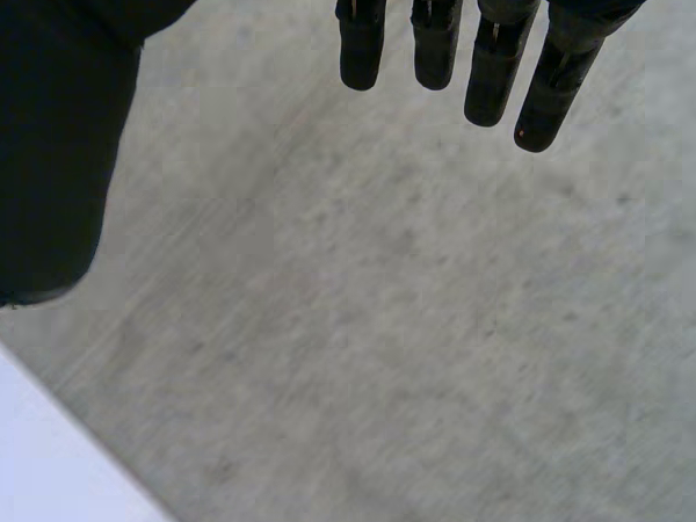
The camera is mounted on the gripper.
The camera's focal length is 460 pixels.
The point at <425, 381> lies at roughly 503 millimeters from the camera.
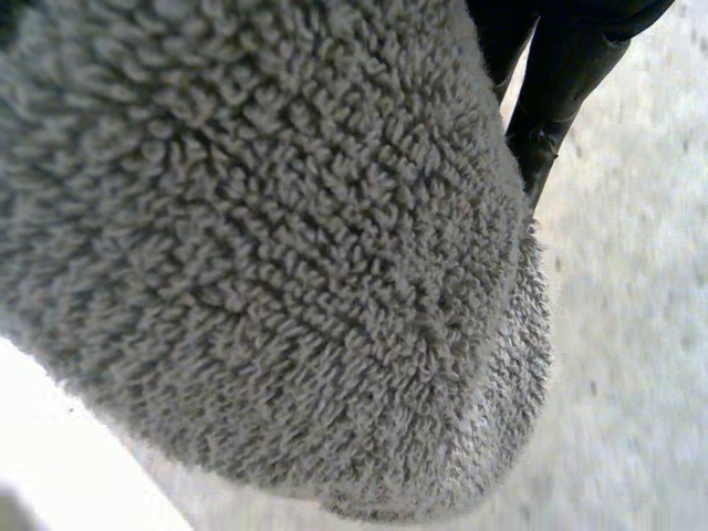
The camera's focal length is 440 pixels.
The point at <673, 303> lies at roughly 458 millimeters from the camera.
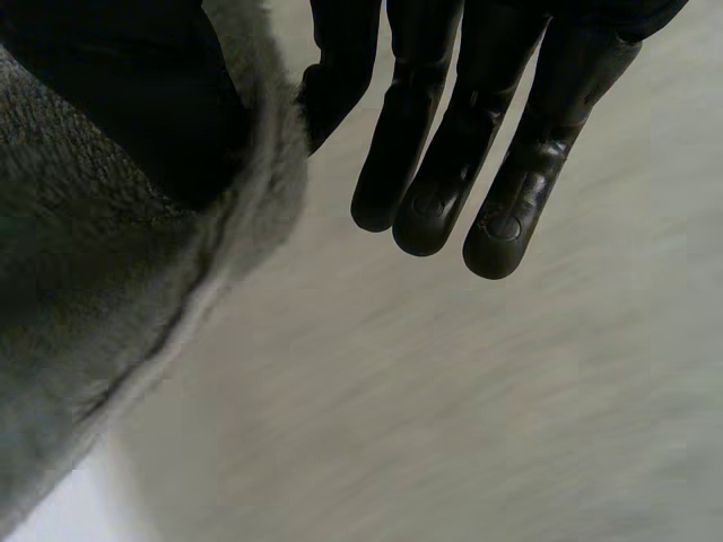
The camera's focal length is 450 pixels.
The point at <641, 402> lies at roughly 574 millimeters from the camera.
